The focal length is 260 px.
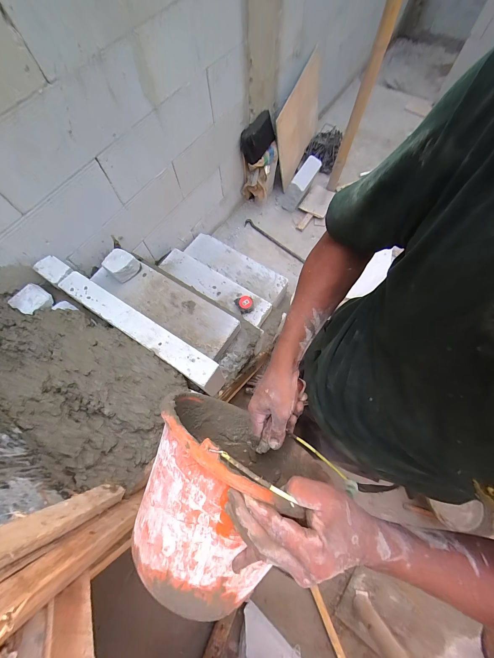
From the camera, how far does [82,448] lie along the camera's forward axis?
0.609 m

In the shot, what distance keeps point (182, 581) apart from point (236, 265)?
1.381 metres

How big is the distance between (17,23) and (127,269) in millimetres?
643

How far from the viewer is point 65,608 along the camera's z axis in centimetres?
35.5

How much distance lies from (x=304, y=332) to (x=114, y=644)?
1637 millimetres

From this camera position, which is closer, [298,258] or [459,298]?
[459,298]

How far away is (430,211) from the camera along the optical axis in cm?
23.3

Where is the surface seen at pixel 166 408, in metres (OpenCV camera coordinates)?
(-0.111, 0.110, 0.361)

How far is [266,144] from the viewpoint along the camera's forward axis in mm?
1570

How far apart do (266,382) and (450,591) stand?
0.943ft

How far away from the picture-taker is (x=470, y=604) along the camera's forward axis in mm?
257

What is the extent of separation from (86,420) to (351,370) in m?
0.676

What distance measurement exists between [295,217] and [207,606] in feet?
6.107

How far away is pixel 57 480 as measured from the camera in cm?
52.6

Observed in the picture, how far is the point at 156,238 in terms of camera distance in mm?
1398

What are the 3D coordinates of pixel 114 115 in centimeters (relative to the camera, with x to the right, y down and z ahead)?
(-47.1, -76.1, 92.7)

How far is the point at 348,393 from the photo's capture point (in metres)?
0.408

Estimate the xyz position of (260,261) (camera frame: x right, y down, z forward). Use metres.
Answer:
(0.090, -0.446, 1.713)

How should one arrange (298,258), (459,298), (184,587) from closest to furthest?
1. (459,298)
2. (184,587)
3. (298,258)

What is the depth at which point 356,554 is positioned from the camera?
0.257 meters

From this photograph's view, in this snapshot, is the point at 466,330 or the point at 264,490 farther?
the point at 264,490

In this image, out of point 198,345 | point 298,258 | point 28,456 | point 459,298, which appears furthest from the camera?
point 298,258

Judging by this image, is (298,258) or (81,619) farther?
(298,258)
